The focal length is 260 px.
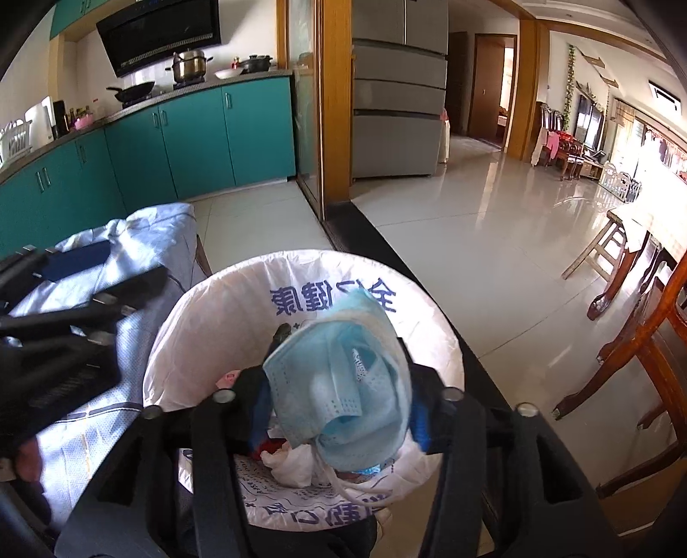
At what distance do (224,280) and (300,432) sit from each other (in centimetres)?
22.8

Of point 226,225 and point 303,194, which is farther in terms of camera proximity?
point 303,194

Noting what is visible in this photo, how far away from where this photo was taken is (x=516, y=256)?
114.5 centimetres

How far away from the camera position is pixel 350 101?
111.7cm

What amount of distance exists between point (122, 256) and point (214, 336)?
0.201 metres

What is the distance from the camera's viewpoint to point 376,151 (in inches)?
63.67

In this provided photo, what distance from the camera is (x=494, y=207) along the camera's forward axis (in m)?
1.581

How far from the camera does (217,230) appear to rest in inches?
50.80

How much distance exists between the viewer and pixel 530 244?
4.055 feet

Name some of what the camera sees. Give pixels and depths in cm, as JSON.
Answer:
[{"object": "light blue face mask", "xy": [343, 386], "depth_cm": 9.3}, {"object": "white printed bag", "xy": [215, 326], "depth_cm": 27.5}]

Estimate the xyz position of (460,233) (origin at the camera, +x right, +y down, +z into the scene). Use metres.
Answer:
(0.636, -0.237, 1.291)

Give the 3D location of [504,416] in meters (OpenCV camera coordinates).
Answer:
(0.054, 0.045, 0.066)

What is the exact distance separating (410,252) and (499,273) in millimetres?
433

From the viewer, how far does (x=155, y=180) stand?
1.355m

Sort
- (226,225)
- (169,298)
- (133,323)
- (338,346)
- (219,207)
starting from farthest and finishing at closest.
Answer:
(219,207) → (226,225) → (169,298) → (133,323) → (338,346)

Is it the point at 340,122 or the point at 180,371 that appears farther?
the point at 340,122

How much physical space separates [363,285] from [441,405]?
0.235 metres

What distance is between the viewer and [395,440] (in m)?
0.086
